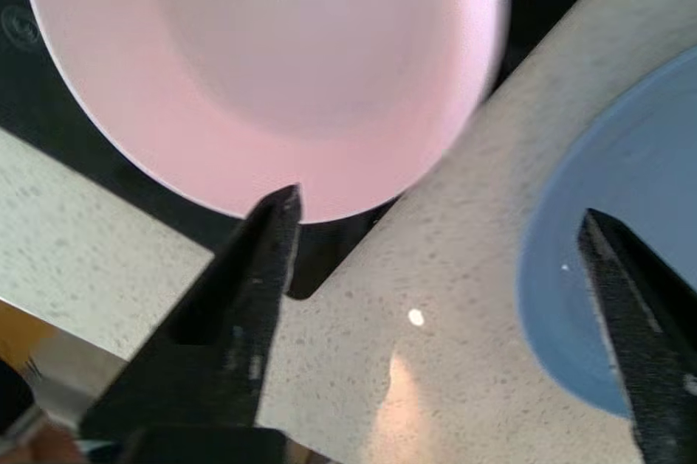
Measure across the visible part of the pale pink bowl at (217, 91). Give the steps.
True size ≈ 12.9 cm
Edges: (71, 91), (483, 91)
Size in the image = 483 − 71 = 412 px
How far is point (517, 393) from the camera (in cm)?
27.4
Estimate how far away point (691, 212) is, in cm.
21.3
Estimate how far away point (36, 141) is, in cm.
19.1
